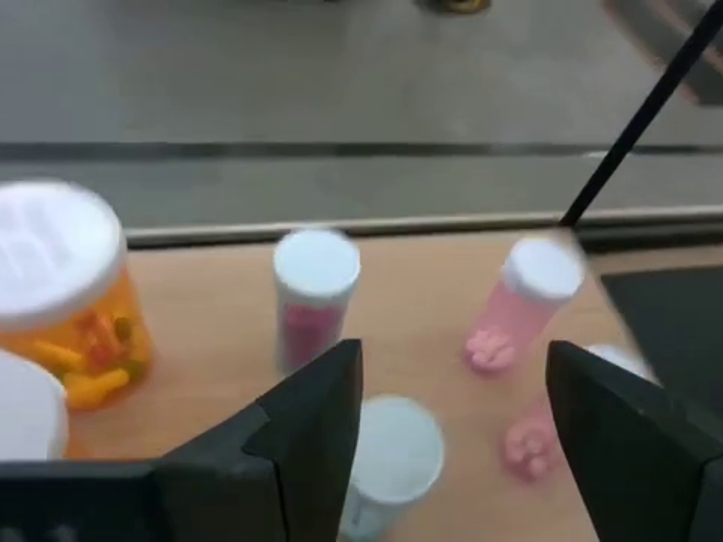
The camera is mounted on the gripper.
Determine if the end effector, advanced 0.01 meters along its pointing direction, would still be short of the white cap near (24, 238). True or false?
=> True
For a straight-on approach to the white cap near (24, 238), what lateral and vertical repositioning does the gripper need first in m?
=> 0.109 meters left; 0.022 meters up
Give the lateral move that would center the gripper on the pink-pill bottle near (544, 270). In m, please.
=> 0.034 meters right
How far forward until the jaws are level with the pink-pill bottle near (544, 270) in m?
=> Roughly 0.060 meters
